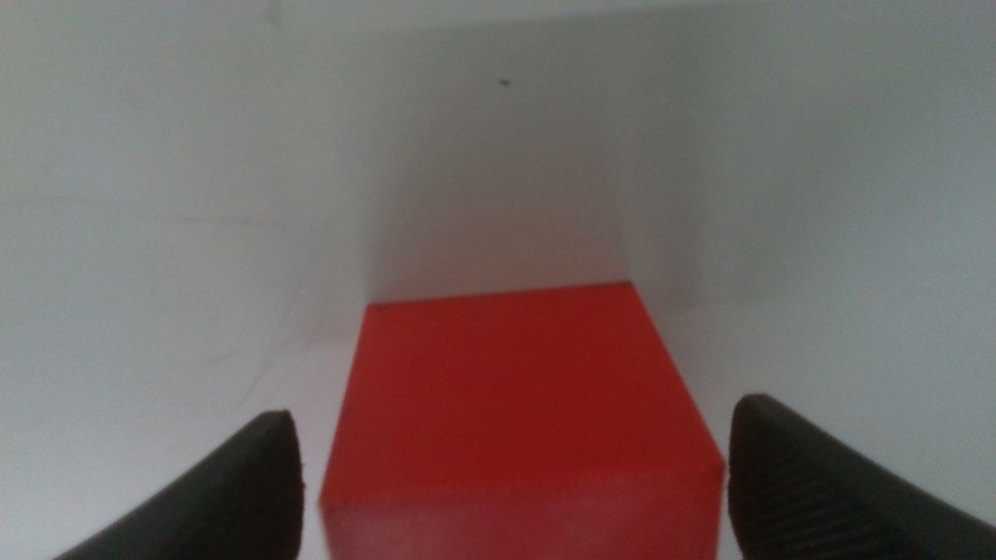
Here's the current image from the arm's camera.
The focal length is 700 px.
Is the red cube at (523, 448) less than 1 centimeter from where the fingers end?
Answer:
no
